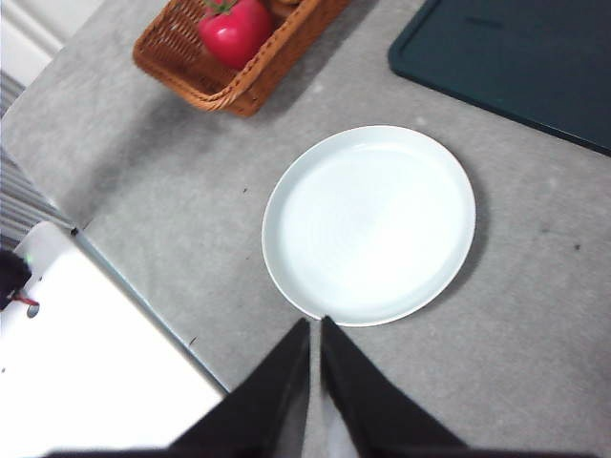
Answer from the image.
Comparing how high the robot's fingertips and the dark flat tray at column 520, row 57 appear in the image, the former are lower.
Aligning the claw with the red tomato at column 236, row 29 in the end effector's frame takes 8 cm left and 10 cm up.
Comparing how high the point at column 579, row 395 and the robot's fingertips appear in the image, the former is lower.
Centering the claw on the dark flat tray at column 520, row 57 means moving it 19 cm right and 7 cm up.
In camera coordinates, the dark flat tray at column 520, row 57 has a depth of 39 cm.
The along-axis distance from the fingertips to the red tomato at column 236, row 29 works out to 40 cm.
